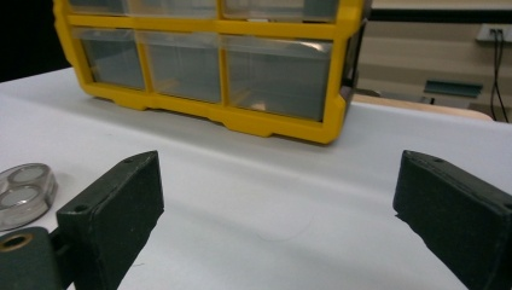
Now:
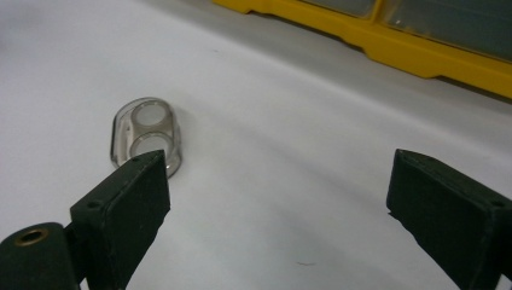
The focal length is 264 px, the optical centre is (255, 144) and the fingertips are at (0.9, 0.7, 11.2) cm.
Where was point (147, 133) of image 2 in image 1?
[19, 186]
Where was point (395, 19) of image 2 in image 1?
[242, 103]
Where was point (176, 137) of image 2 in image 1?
[48, 188]
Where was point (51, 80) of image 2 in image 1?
out of view
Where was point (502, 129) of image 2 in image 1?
[313, 161]
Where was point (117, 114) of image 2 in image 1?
out of view
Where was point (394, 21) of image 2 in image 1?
[241, 104]
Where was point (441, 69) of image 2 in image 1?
[273, 129]
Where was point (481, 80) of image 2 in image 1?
[296, 132]
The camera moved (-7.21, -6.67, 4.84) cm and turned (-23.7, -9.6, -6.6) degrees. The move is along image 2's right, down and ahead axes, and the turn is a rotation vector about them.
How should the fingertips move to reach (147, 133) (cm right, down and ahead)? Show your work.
In image 1: (19, 186)
Lens distortion: small
Corrected for the turn = (19, 186) rotated by (23.7, 9.6, 6.6) degrees = (85, 53)
Disparity in y = 53 - 133 = -80 px
Pixels from centre = 53 - 144 = -91 px
Depth = (focal length * move down - pixels from centre * move ahead) / disparity = (264 * (-6.67) - (-91) * 4.84) / (-80) = (-1760.88 - (-440.44)) / (-80) = -1320.44 / (-80) = 16.5 cm
Right of the camera = (x - centre x) * depth / focal length = (147 - 255) * 16.5 / 264 = -6.8 cm
Down from the camera = (y - centre y) * depth / focal length = (133 - 144) * 16.5 / 264 = -0.7 cm
Offset = (right, down, depth) - fingertips = (-6.8, -0.7, 16.5) - (0.9, 0.7, 11.2) = (-7.7, -1.4, 5.3) cm
Between the fingers? no
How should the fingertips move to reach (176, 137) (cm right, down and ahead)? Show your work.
In image 1: (48, 188)
Lens distortion: small
Corrected for the turn = (48, 188) rotated by (23.7, 9.6, 6.6) degrees = (109, 58)
Disparity in y = 58 - 137 = -79 px
Pixels from centre = 58 - 144 = -86 px
Depth = (focal length * move down - pixels from centre * move ahead) / disparity = (264 * (-6.67) - (-86) * 4.84) / (-79) = (-1760.88 - (-416.24)) / (-79) = -1344.64 / (-79) = 17.0 cm
Right of the camera = (x - centre x) * depth / focal length = (176 - 255) * 17.0 / 264 = -5.1 cm
Down from the camera = (y - centre y) * depth / focal length = (137 - 144) * 17.0 / 264 = -0.5 cm
Offset = (right, down, depth) - fingertips = (-5.1, -0.5, 17.0) - (0.9, 0.7, 11.2) = (-6.0, -1.2, 5.8) cm
Between the fingers? no
